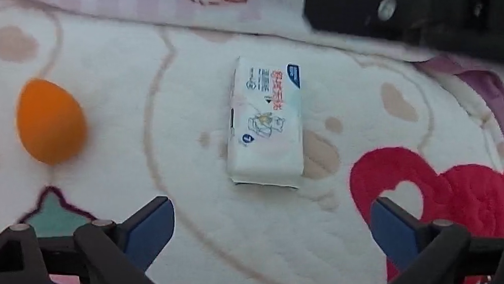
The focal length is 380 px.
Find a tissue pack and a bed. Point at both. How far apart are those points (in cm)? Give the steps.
Tissue pack: pixel (266, 126), depth: about 22.9 cm
Bed: pixel (189, 208), depth: about 20.8 cm
Difference across the image: about 6.3 cm
Depth difference = 22.9 - 20.8 = 2.1 cm
Straight-line distance = sqrt(difference across the image^2 + depth difference^2) = sqrt(6.3^2 + 2.1^2) = 6.6 cm
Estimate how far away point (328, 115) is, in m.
0.270
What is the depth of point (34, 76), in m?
0.210
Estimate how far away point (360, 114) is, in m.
0.279
